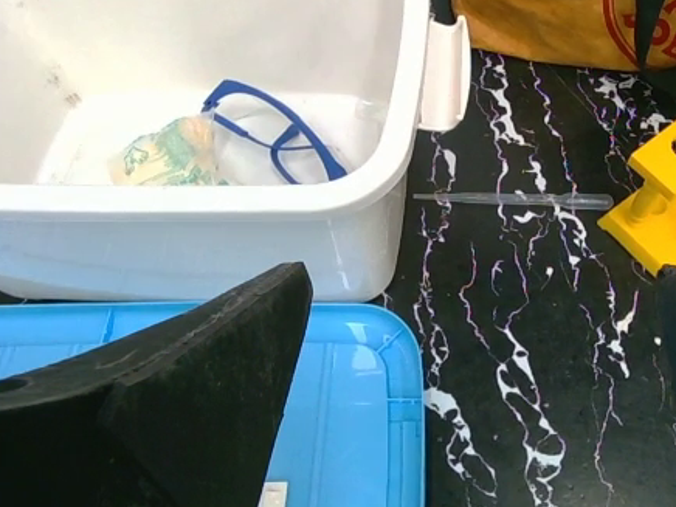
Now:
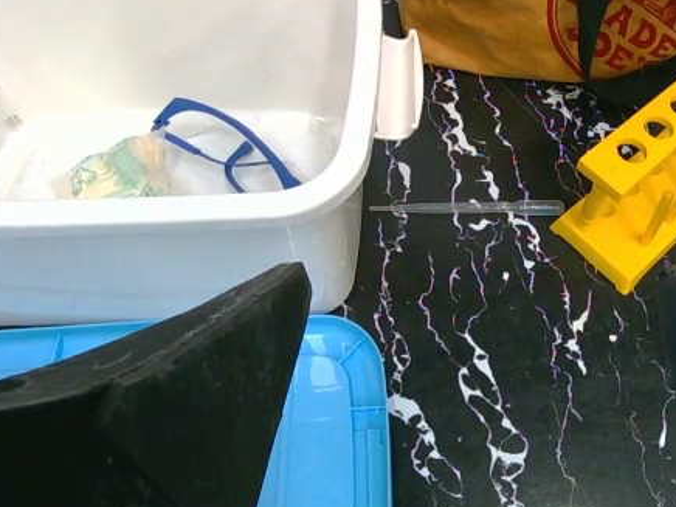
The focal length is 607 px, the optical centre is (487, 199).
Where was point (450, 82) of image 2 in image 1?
[499, 68]
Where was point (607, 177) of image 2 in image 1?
[659, 174]
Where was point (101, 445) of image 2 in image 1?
on the gripper
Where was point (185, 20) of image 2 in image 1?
[235, 2]
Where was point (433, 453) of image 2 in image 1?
[468, 449]
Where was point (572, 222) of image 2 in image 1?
[621, 218]
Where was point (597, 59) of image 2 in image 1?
[654, 48]
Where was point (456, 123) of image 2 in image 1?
[504, 110]
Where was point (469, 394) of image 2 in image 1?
[506, 391]
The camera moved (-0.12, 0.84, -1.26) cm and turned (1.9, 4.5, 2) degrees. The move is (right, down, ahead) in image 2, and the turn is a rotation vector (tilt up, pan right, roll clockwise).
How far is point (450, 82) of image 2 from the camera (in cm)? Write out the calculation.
In image 1: (499, 68)
Lens distortion: small
Corrected for the turn = (499, 68) rotated by (-1.9, -4.5, -2) degrees = (447, 89)
Disparity in y = 89 - 82 = 7 px, too small to triangulate
Depth ~ 56.0 cm
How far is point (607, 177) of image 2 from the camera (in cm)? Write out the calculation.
In image 1: (659, 174)
Lens distortion: small
Corrected for the turn = (659, 174) rotated by (-1.9, -4.5, -2) degrees = (608, 189)
Disparity in y = 189 - 177 = 12 px
Pixels from centre = 189 - 199 = -10 px
Depth = (focal length * move down - pixels from centre * move ahead) / disparity = (607 * 0.84 - (-10) * (-1.26)) / 12 = (509.88 - 12.6) / 12 = 497.28 / 12 = 41.4 cm
